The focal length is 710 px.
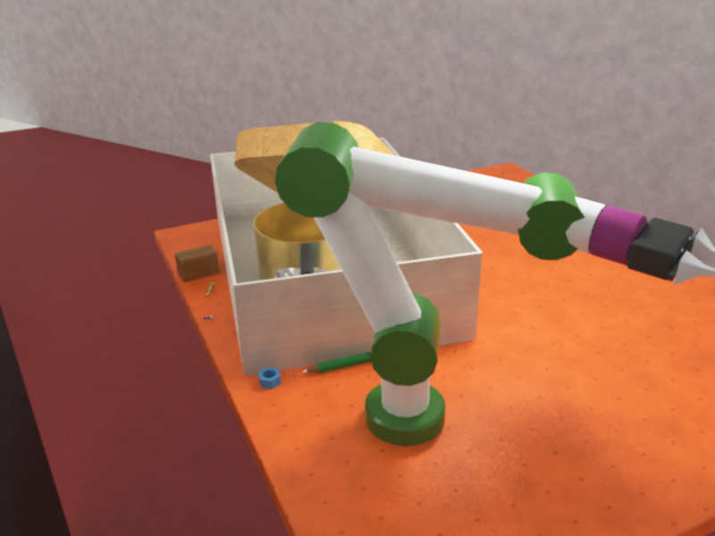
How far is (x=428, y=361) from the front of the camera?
94.2 centimetres

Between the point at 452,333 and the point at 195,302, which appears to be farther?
the point at 195,302

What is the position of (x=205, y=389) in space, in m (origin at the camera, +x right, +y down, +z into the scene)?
(-0.538, 0.431, 2.524)

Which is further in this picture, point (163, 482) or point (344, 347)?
point (163, 482)

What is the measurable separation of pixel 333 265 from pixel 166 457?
3.917ft

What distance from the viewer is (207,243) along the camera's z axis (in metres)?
1.579

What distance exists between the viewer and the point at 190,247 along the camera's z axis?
156.2 cm

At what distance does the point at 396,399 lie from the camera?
1000mm

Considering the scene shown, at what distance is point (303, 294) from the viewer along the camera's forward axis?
3.647ft

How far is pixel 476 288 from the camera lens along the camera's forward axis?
1.186m

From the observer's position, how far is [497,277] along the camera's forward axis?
1.425 metres

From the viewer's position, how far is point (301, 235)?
4.985 ft

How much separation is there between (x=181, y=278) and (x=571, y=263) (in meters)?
0.793

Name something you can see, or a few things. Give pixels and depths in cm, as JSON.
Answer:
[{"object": "marker", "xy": [340, 363], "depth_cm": 116.2}, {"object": "nut", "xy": [269, 378], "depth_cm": 112.4}, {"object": "block", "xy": [197, 263], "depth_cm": 142.3}]

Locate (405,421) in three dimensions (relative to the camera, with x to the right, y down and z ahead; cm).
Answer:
(6.7, 21.5, 100.4)

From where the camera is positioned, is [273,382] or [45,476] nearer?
[273,382]

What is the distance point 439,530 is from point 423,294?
1.311ft

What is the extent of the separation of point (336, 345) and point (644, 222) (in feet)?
1.675
